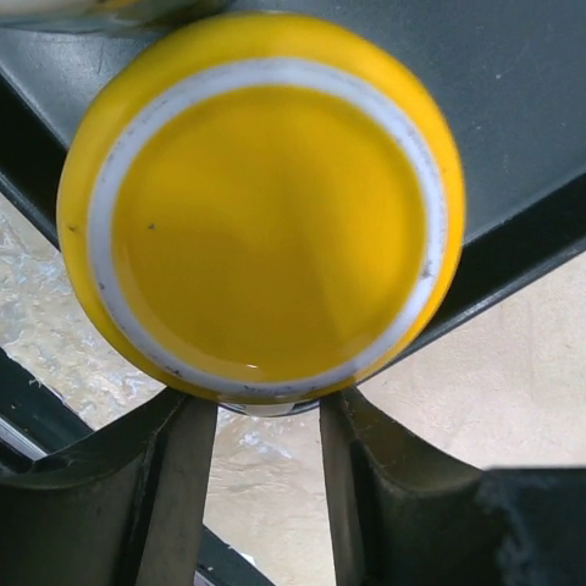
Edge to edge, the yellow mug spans 7.6 cm.
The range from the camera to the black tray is 17.4 cm.
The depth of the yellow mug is 8.8 cm.
